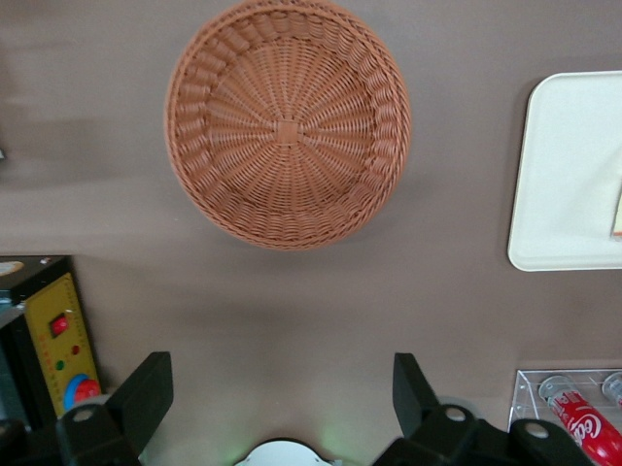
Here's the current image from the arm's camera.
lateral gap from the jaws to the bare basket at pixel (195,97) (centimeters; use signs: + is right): -13.1
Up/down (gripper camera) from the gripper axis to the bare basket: up
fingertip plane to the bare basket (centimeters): 33.3
